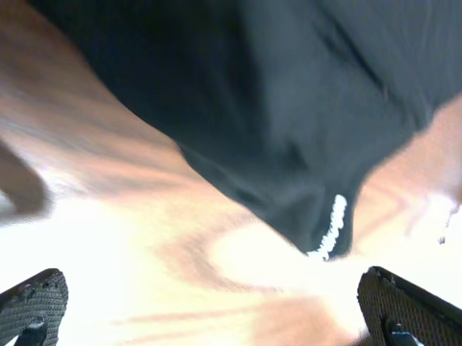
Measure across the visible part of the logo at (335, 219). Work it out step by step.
Actual size ≈ 5.1 cm
Opposite edges: (318, 257), (345, 199)
Size in the image = √((345 − 318)² + (257 − 199)²) = 64 px
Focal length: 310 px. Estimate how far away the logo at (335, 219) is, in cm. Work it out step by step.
Distance = focal length × actual size ÷ size in the image = 310 × 5.1 ÷ 64 = 24.7 cm
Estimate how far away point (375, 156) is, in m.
0.26
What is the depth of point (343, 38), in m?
0.18
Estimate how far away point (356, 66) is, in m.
0.20
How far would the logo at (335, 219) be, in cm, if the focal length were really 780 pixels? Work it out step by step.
Distance = focal length × actual size ÷ size in the image = 780 × 5.1 ÷ 64 = 62.2 cm
